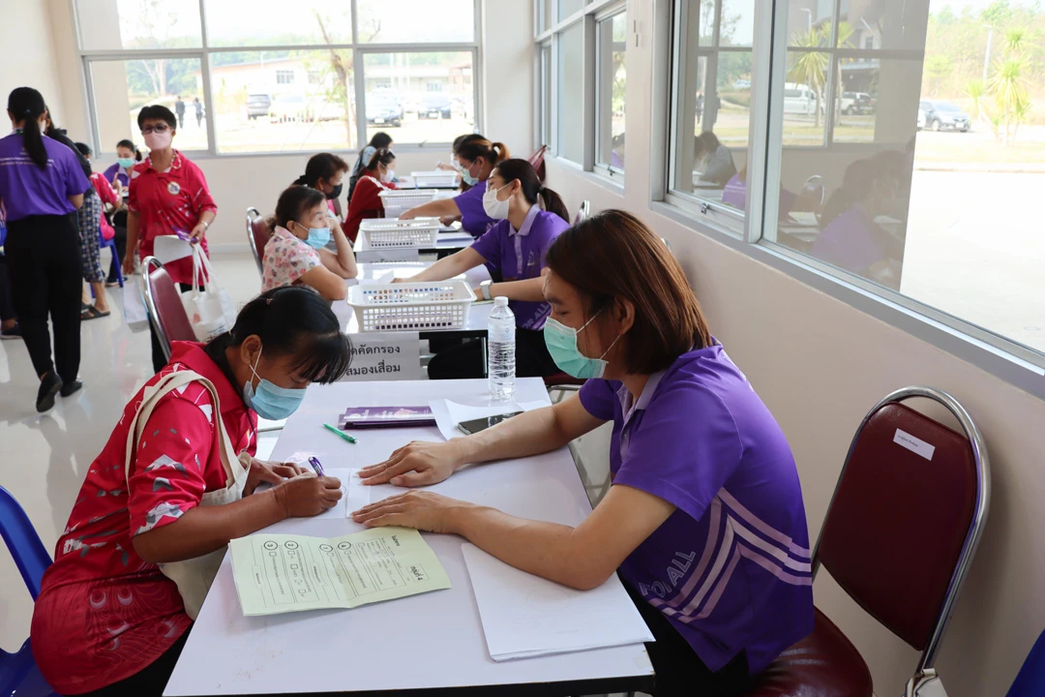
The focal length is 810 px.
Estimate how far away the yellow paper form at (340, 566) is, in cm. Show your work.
Opposite edges: (233, 576), (438, 559)
Real size ≈ 31.4 cm
Size in pixels = √((438 − 233)² + (576 − 559)²) = 206 px
Depth = focal length × real size ÷ size in pixels = 810 × 31.4 ÷ 206 = 123.5 cm
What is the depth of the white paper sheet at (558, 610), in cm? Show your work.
Opposite edges: (462, 544), (653, 640)
Real size ≈ 30.2 cm
Size in pixels = √((653 − 462)² + (640 − 544)²) = 214 px
Depth = focal length × real size ÷ size in pixels = 810 × 30.2 ÷ 214 = 114.3 cm
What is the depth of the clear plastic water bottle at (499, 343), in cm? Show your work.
Opposite edges: (501, 296), (501, 402)
Real size ≈ 34.4 cm
Size in pixels = 402 − 296 = 106 px
Depth = focal length × real size ÷ size in pixels = 810 × 34.4 ÷ 106 = 262.9 cm
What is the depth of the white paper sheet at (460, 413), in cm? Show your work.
Opposite edges: (429, 402), (551, 404)
Real size ≈ 28.6 cm
Size in pixels = √((551 − 429)² + (404 − 402)²) = 122 px
Depth = focal length × real size ÷ size in pixels = 810 × 28.6 ÷ 122 = 189.9 cm
